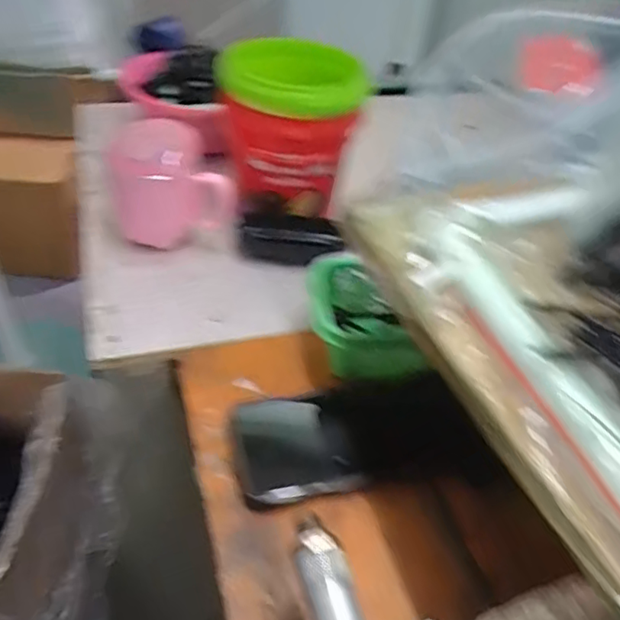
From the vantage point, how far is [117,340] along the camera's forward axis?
0.438 m

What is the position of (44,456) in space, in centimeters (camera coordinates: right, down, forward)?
(-30.9, 17.1, 65.5)

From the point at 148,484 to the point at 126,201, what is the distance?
22.22 inches

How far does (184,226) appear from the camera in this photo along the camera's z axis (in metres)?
0.537

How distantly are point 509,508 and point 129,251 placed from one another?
385mm

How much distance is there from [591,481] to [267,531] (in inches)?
7.53

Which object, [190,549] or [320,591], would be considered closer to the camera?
[320,591]

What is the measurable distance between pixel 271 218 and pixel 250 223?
21mm

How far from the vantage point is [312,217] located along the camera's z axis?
56.1cm

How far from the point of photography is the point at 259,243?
1.804ft

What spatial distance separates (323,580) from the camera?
0.244 m

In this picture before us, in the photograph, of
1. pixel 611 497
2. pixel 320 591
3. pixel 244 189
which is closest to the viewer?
pixel 611 497

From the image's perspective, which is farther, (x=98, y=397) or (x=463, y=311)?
(x=98, y=397)

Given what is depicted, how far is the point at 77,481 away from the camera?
0.803 metres

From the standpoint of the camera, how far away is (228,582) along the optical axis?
12.36 inches

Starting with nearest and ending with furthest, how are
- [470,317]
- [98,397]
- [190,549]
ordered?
[470,317], [98,397], [190,549]

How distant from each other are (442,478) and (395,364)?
8.9cm

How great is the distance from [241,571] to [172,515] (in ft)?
2.199

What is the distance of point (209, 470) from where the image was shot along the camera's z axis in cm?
36.4

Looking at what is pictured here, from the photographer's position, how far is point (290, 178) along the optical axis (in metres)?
0.530

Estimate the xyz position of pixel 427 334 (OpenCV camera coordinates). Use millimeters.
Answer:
(61, 13, 289)

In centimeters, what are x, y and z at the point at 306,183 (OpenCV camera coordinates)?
(-0.3, -12.1, 53.7)

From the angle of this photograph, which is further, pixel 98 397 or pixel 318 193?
pixel 98 397
